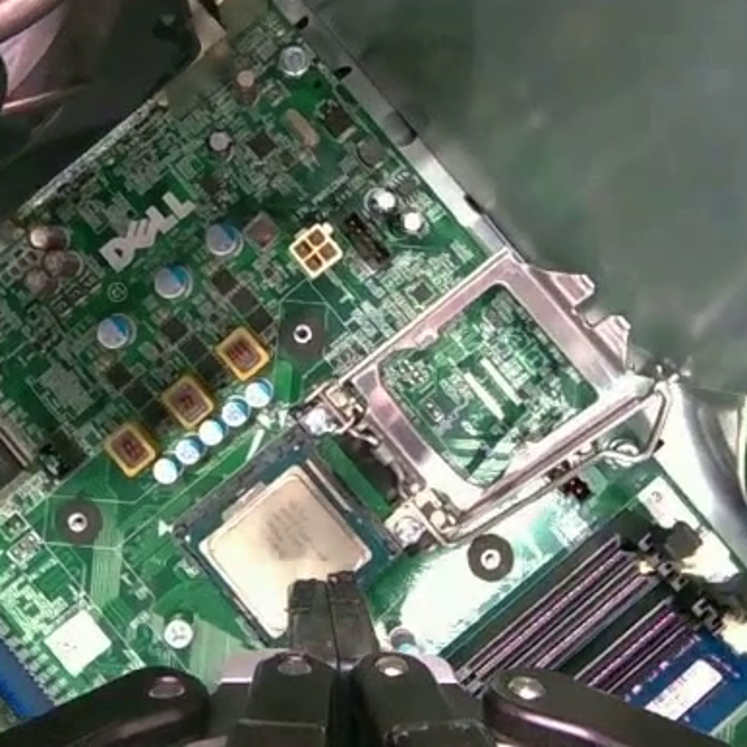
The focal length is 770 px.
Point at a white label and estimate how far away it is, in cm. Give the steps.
Position in the image: (78, 641)
Endpoints: (59, 658), (98, 626)
Span in the image = √((98 − 59)² + (658 − 626)²) = 50 px
True span ≈ 1.3 cm
Depth = focal length × true span ÷ span in the image = 770 × 1.3 ÷ 50 = 20.0 cm
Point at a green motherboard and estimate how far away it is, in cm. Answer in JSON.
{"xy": [74, 428], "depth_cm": 19.7}
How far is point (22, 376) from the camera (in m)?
0.198
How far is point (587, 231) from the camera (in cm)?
15.8
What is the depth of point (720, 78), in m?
0.092
